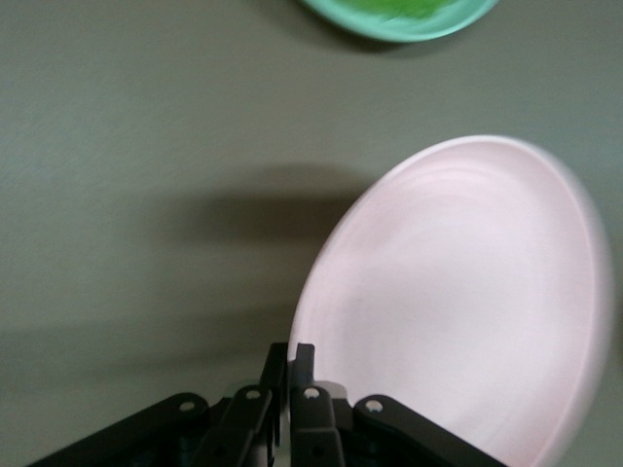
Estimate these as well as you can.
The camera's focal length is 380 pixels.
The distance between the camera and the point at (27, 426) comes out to 212 mm.
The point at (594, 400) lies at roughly 377 mm from the camera.
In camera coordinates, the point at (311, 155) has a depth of 246 mm.
